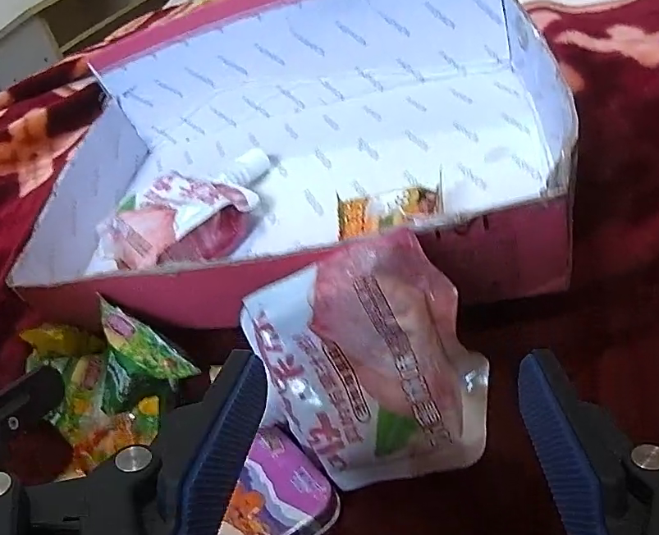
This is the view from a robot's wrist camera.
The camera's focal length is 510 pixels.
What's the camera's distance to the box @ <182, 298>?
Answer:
8.1 in
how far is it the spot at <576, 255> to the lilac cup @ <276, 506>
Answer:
5.7 in
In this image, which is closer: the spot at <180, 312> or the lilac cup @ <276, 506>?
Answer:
the lilac cup @ <276, 506>
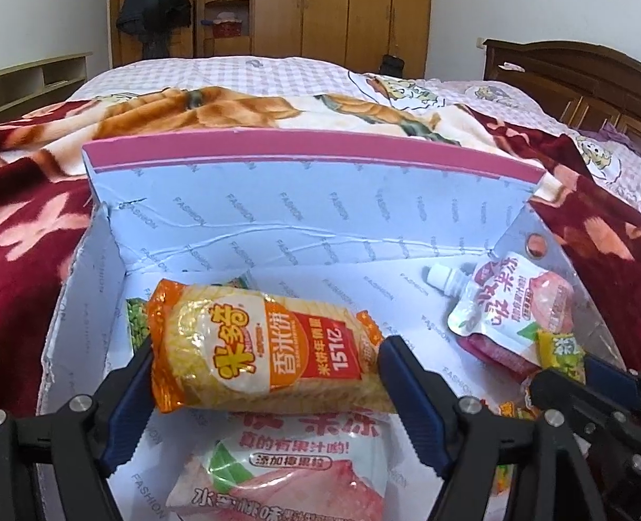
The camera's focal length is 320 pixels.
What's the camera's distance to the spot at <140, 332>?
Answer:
4.8 in
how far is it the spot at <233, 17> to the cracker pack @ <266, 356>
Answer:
124.5 in
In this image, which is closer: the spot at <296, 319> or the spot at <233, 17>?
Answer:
the spot at <296, 319>
